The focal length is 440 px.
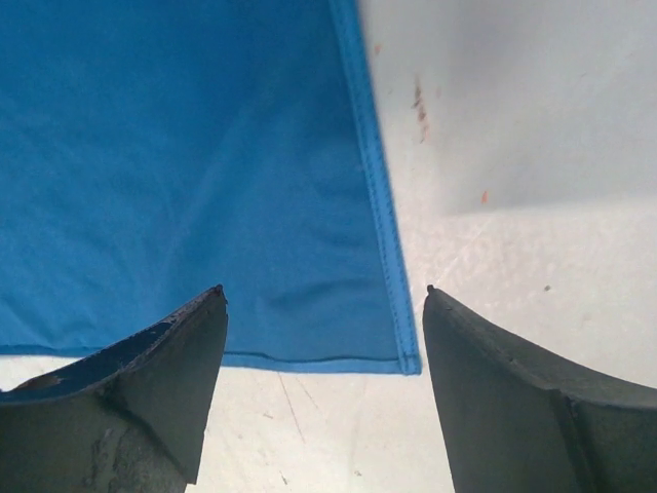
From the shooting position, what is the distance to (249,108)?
180mm

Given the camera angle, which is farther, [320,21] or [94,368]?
[320,21]

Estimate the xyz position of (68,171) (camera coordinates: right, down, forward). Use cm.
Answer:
(-13.8, -4.0, 23.2)

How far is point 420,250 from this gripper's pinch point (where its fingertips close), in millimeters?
54

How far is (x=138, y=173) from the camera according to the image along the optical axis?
0.216 metres

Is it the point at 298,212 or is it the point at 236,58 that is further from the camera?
the point at 298,212

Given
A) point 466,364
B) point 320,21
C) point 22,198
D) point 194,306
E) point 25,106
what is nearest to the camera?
point 466,364

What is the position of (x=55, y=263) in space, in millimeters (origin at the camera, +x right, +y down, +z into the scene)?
(-169, 11, 272)

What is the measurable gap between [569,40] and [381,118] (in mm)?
64

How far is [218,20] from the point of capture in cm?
16.9

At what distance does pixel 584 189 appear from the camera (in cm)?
15.0

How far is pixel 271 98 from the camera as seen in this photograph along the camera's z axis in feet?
0.572

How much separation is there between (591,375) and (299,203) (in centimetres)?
13.3

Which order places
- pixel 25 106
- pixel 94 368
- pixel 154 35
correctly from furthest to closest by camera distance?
pixel 25 106 > pixel 154 35 > pixel 94 368

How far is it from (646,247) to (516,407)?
110mm

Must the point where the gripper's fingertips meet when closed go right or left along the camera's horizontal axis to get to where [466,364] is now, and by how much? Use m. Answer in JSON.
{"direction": "right", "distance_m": 0.034}

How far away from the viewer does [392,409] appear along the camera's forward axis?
0.746 ft

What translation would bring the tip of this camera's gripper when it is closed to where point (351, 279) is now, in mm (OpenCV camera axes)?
(12, -2, 51)

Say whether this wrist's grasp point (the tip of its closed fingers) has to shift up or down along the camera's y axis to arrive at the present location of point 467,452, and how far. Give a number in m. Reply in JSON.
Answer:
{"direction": "down", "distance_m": 0.032}

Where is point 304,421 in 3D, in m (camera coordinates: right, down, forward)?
(-0.014, 0.102, 0.256)

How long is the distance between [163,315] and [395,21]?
199 millimetres

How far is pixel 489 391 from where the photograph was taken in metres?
0.090

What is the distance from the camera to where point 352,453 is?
254 millimetres

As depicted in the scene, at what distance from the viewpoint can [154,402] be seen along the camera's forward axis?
88 millimetres

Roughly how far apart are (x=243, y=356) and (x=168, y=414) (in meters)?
0.156

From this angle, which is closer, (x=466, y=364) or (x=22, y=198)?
(x=466, y=364)

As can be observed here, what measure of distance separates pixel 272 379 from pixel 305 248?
0.299 ft
